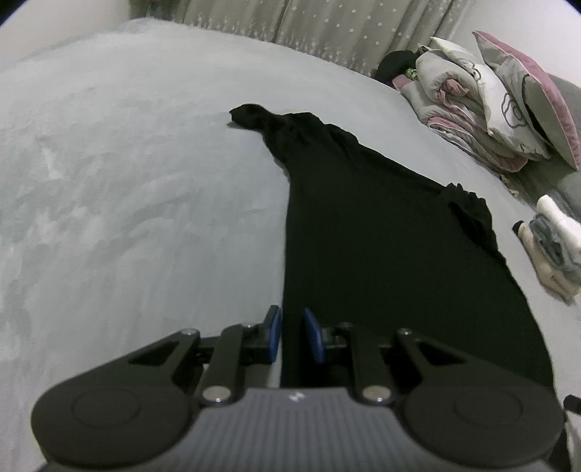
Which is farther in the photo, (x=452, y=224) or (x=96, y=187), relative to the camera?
(x=452, y=224)

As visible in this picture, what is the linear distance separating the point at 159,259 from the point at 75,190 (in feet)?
0.363

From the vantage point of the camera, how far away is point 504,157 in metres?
0.778

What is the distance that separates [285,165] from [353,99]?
50.5 centimetres

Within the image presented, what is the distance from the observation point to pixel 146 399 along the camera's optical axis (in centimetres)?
5.0

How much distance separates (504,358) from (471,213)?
0.777ft

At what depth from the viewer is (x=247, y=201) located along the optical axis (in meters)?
0.224

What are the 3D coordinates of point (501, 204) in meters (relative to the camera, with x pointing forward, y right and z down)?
(0.562, 0.548, -0.120)

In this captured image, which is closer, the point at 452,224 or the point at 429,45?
the point at 452,224

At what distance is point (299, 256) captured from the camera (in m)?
0.202

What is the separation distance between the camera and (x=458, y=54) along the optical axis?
760 millimetres

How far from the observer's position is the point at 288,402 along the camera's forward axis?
5.5 cm

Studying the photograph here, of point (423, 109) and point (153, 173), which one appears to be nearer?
point (153, 173)

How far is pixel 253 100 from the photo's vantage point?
0.389m

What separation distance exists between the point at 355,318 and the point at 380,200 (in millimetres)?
169

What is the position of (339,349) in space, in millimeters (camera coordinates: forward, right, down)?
(96, 16, 38)

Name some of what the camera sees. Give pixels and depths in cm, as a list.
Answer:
- black T-shirt (381, 247): 24.4 cm

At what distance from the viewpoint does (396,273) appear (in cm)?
22.6
